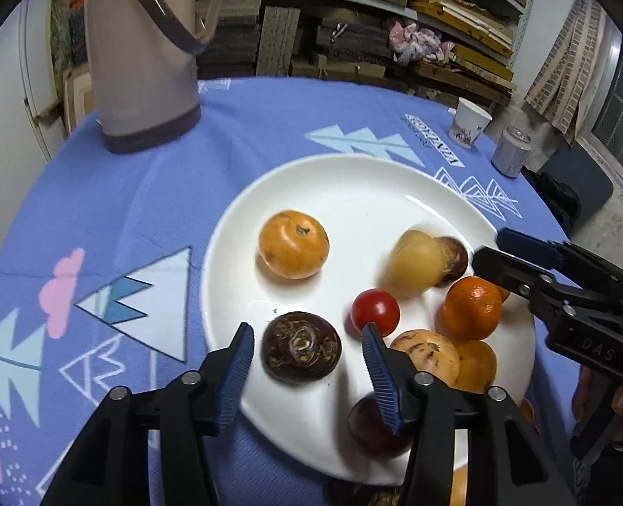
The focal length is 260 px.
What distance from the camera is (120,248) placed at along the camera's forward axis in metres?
0.18

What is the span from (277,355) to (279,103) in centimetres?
38.6

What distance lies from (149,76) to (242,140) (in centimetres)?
15.0

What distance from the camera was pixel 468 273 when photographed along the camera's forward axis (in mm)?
203

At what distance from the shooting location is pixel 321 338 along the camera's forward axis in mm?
130

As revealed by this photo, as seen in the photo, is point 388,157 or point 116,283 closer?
point 116,283

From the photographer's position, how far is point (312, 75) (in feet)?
3.48

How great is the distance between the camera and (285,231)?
6.01 inches

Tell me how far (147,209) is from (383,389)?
0.24m

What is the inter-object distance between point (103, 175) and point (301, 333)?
305 mm

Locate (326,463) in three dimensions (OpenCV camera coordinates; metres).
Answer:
(0.007, 0.096, 0.090)

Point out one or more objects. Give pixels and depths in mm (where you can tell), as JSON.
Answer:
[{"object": "white plate", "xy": [307, 178], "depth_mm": 213}, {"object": "dark water chestnut", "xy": [301, 347]}]

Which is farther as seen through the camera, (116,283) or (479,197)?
(479,197)

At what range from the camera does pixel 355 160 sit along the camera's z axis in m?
0.23

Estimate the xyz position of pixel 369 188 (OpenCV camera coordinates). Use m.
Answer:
(0.054, -0.061, 0.235)

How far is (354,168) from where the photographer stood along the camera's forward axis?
0.23 m

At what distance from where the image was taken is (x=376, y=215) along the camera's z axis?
0.23 metres

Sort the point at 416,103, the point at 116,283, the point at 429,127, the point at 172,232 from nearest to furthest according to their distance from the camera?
the point at 116,283 < the point at 172,232 < the point at 429,127 < the point at 416,103
